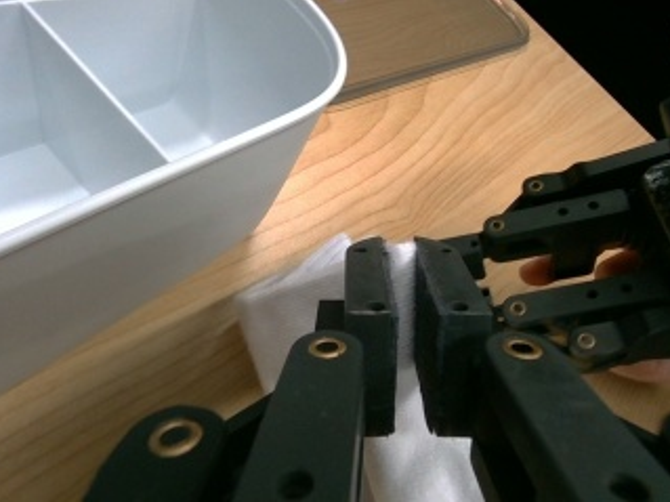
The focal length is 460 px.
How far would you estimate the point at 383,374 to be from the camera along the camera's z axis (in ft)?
0.267

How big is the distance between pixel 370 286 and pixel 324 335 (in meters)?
0.018

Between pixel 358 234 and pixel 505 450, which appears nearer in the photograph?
pixel 505 450

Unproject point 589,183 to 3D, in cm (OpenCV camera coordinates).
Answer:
(12.0, -3.2, 21.0)

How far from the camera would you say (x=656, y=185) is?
17.8cm

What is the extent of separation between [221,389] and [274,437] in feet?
0.563

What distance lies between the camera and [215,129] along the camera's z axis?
280mm

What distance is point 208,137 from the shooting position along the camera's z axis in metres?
0.285

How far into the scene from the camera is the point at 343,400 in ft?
0.199

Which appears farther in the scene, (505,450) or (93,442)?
(93,442)

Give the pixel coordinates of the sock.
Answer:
(274,314)

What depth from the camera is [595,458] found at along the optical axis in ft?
0.159

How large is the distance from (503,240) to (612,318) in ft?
0.183

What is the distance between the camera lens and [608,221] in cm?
19.5

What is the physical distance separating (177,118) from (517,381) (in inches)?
10.71

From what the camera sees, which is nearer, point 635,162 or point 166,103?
point 635,162

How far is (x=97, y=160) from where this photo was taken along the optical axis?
0.705 feet

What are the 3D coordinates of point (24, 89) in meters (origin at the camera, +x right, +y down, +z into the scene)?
(-0.145, -0.076, 0.218)
